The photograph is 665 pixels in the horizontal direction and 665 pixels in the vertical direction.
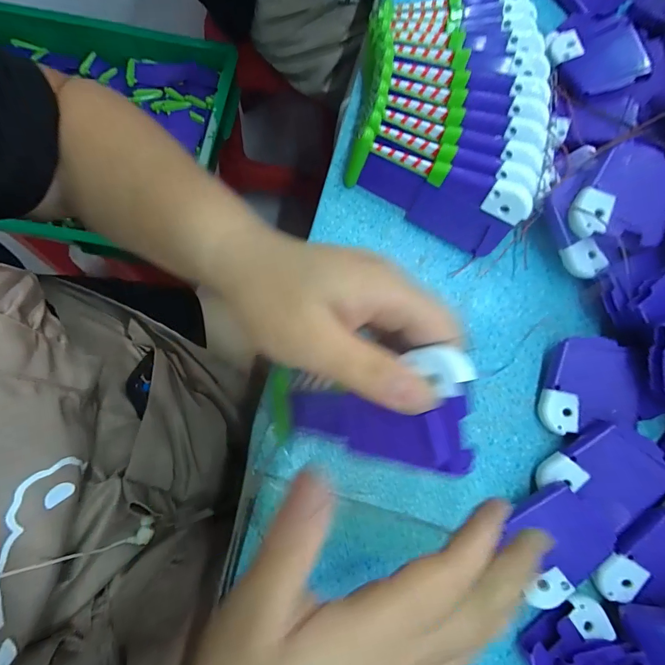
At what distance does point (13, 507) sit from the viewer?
0.637 feet

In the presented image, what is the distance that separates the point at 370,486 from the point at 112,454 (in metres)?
0.224

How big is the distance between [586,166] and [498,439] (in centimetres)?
18.6

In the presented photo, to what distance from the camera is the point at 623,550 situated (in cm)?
22.3

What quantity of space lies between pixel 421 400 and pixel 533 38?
0.898 feet

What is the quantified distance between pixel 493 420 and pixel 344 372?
14.6 centimetres

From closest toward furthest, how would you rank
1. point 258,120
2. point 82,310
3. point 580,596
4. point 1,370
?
point 1,370
point 580,596
point 82,310
point 258,120

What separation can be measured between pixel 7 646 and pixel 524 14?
1.709 feet

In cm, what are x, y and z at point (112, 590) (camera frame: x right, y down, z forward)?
(-18.9, 22.2, 30.5)

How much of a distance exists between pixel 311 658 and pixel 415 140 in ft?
0.902

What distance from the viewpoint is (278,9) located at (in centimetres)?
51.4

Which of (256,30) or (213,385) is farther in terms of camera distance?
(256,30)

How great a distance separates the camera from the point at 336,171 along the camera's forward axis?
0.284 meters

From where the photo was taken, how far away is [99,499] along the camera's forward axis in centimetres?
27.7

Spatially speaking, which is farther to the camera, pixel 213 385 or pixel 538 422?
pixel 213 385

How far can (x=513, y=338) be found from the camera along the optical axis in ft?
0.868

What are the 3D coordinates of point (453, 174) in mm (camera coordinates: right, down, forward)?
(75, -100, 239)

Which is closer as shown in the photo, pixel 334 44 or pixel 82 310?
pixel 82 310

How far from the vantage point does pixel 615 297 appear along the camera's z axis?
0.804 ft

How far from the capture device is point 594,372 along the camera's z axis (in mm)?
244

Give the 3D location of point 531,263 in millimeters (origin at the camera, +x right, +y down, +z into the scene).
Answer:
(142, -49, 276)

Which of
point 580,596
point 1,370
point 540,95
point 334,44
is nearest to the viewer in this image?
point 1,370

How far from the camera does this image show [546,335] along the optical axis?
0.872 ft
